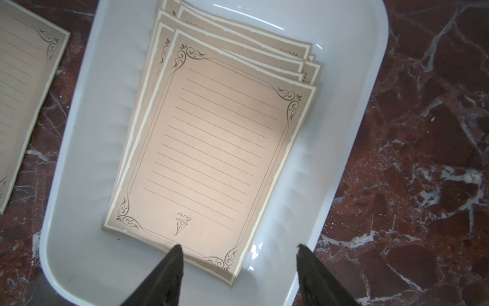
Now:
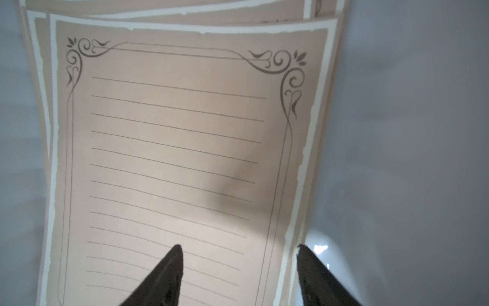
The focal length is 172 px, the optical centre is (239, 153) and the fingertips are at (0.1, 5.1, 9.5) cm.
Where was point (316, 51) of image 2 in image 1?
[305, 97]
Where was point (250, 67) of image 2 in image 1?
[276, 94]
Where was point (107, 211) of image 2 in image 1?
[172, 145]
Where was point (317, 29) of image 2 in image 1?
[308, 88]
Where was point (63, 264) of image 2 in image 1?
[135, 170]
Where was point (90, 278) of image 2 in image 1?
[147, 184]
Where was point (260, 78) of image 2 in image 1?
[280, 100]
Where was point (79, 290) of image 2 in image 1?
[139, 190]
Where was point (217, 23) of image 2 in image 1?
[265, 69]
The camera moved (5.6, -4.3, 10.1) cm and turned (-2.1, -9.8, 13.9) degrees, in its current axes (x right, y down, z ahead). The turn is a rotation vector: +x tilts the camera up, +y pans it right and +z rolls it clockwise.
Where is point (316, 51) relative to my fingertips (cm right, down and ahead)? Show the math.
Same point in image 1: (305, 97)
Lens distortion: small, but non-square pixels can throw off triangulation
Estimated depth ~ 8.9 cm
Right of the camera ~ 4.0 cm
Down from the camera ~ -5.0 cm
Offset = (right, down, depth) - fingertips = (4.0, -5.0, 8.9) - (0.1, 5.1, 9.5) = (3.9, -10.1, -0.6) cm
Between the fingers? no
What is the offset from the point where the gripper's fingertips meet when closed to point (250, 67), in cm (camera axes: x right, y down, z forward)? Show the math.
Same point in image 1: (276, 94)
Lens distortion: small
With the camera's turn undone = (276, 94) rotated by (2.1, 9.8, -13.9) degrees = (291, 73)
Disparity in x = 291 - 250 = 41 px
Pixels from centre = 291 - 239 = 52 px
Depth = (focal length * move right - pixels from centre * move ahead) / disparity = (172 * 5.6 - 52 * 10.1) / 41 = (963.2 - 525.2) / 41 = 438 / 41 = 10.7 cm
Right of the camera ~ 0.7 cm
Down from the camera ~ -5.0 cm
Offset = (right, down, depth) - fingertips = (0.7, -5.0, 10.7) - (0.1, 5.1, 9.5) = (0.6, -10.1, 1.2) cm
Between the fingers? no
